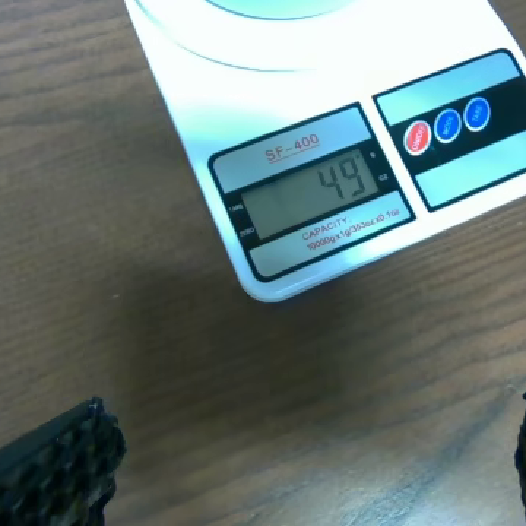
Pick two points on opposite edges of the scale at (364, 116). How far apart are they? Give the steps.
Actual size ≈ 15.2 cm
Edges: (187, 157), (503, 25)
Apparent size = sqrt((503 - 187)^2 + (157 - 25)^2) = 342 px
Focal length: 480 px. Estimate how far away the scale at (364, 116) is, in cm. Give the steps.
Distance = focal length * actual size / apparent size = 480 * 15.2 / 342 = 21.3 cm
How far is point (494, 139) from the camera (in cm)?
20.1
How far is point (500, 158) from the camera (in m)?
0.199
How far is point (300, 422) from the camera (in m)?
0.180
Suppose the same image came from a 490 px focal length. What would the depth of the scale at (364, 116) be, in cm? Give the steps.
Distance = focal length * actual size / apparent size = 490 * 15.2 / 342 = 21.8 cm
